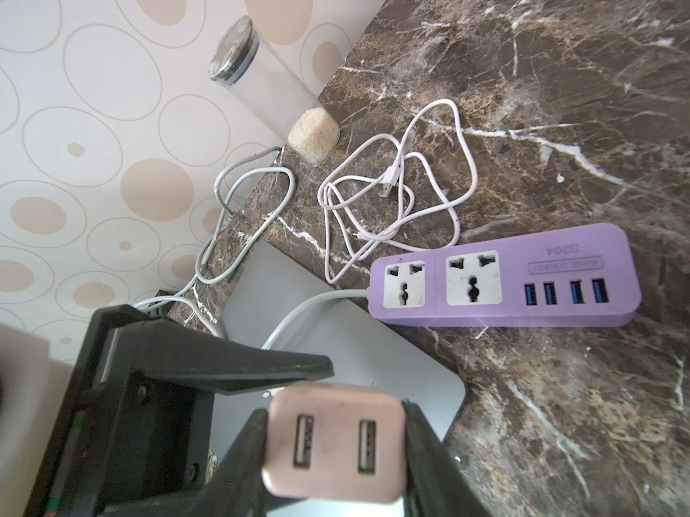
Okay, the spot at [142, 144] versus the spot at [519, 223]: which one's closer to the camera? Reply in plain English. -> The spot at [519, 223] is nearer the lens.
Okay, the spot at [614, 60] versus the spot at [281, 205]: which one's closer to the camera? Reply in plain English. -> The spot at [614, 60] is nearer the lens.
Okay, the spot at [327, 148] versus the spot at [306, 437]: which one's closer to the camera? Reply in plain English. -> The spot at [306, 437] is nearer the lens.
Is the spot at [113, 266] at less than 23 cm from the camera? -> no
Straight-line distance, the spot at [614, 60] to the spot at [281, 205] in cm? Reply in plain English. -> Looks like 34.9 cm.
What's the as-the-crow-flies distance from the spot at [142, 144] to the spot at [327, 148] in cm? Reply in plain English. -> roughly 29.1 cm
